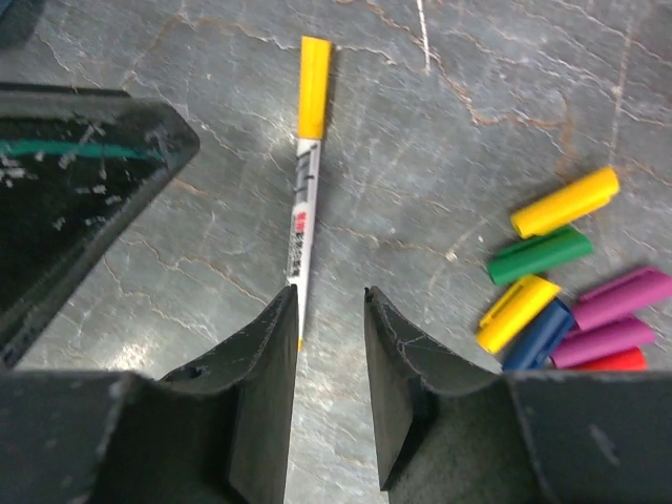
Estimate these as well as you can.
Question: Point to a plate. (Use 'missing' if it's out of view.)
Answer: missing

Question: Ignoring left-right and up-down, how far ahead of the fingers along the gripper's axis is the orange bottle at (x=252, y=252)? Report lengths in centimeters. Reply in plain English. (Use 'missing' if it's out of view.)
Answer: missing

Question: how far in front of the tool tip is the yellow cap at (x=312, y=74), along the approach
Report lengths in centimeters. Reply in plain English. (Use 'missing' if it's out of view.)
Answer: 8.1 centimetres from the fingertips.

